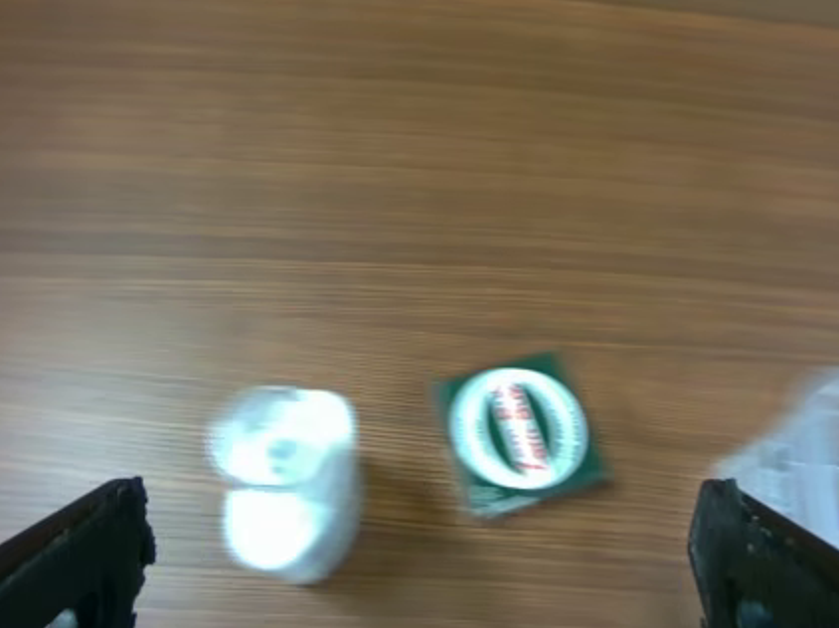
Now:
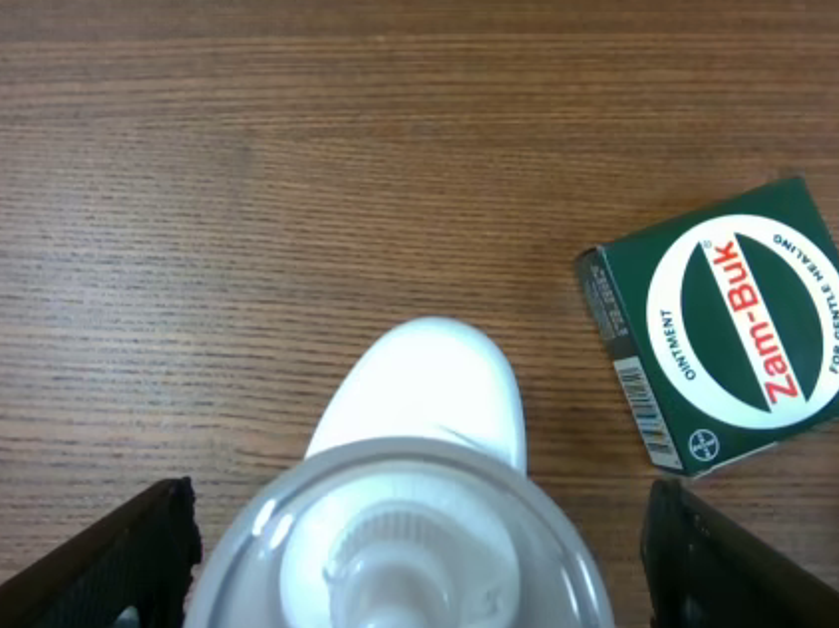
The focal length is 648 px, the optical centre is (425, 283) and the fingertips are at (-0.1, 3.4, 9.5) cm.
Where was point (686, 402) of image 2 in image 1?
[476, 470]
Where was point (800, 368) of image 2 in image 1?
[552, 456]
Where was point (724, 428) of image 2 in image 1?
[498, 487]
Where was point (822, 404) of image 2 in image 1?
[562, 477]
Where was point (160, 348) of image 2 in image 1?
[167, 430]
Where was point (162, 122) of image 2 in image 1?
[199, 304]
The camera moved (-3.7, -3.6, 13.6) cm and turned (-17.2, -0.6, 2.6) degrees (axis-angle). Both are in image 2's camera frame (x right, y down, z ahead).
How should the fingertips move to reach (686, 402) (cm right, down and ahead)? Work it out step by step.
In image 1: (476, 470)
Lens distortion: small
Without the rotation = (476, 470) rotated by (17.2, 0.6, -2.6) degrees = (485, 268)
Shift in x = 485 − 686 = -201 px
Pixels from centre = 485 − 425 = 60 px
Depth = (focal length × move right − pixels from centre × move ahead) ÷ shift = (648 × (-3.7) − 60 × 13.6) ÷ (-201) = (-2397.6 − 816) ÷ (-201) = -3213.6 ÷ (-201) = 16.0 cm
Right of the camera = (x − centre x) × depth ÷ focal length = (686 − 425) × 16.0 ÷ 648 = 6.4 cm
Down from the camera = (y − centre y) × depth ÷ focal length = (402 − 283) × 16.0 ÷ 648 = 2.9 cm
From the fingertips = (right, down, depth) − fingertips = (6.4, 2.9, 16.0) − (-0.1, 3.4, 9.5) = (6.5, -0.5, 6.5) cm
Between the fingers? no
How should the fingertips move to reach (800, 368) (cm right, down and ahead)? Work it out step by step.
In image 1: (552, 456)
Lens distortion: small
Without the rotation = (552, 456) rotated by (17.2, 0.6, -2.6) degrees = (558, 252)
Shift in x = 558 − 800 = -242 px
Pixels from centre = 558 − 425 = 133 px
Depth = (focal length × move right − pixels from centre × move ahead) ÷ shift = (648 × (-3.7) − 133 × 13.6) ÷ (-242) = (-2397.6 − 1808.8) ÷ (-242) = -4206.4 ÷ (-242) = 17.4 cm
Right of the camera = (x − centre x) × depth ÷ focal length = (800 − 425) × 17.4 ÷ 648 = 10.1 cm
Down from the camera = (y − centre y) × depth ÷ focal length = (368 − 283) × 17.4 ÷ 648 = 2.3 cm
From the fingertips = (right, down, depth) − fingertips = (10.1, 2.3, 17.4) − (-0.1, 3.4, 9.5) = (10.2, -1.1, 7.9) cm
Between the fingers? no
